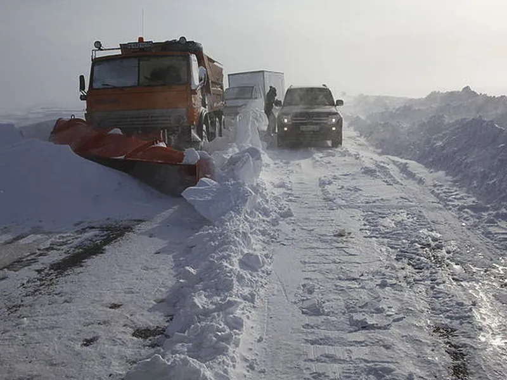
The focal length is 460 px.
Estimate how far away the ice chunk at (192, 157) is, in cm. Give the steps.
Edge pixels: (183, 157), (199, 157)
Actual size ≈ 26.0 cm
Size in pixels = 199 − 183 = 16 px
Depth = focal length × actual size / size in pixels = 460 × 26.0 / 16 = 747.5 cm
